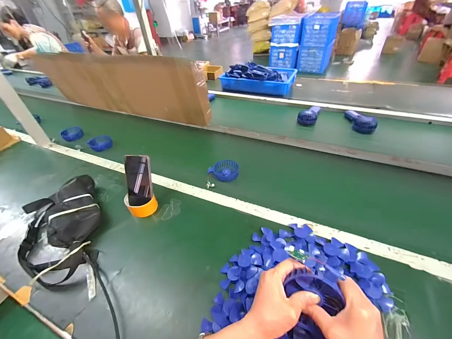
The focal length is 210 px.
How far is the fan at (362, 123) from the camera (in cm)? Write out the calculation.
Edge pixels: (344, 115), (377, 126)
Real span ≈ 16.2 cm
Span in the image = sqrt((377 - 344)^2 + (126 - 115)^2) = 35 px
Depth = focal length * real span / span in the image = 210 * 16.2 / 35 = 97.2 cm
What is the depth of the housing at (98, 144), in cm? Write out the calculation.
Edge pixels: (89, 147), (112, 139)
Real span ≈ 10.7 cm
Span in the image = sqrt((112 - 89)^2 + (147 - 139)^2) = 24 px
Depth = focal length * real span / span in the image = 210 * 10.7 / 24 = 93.6 cm
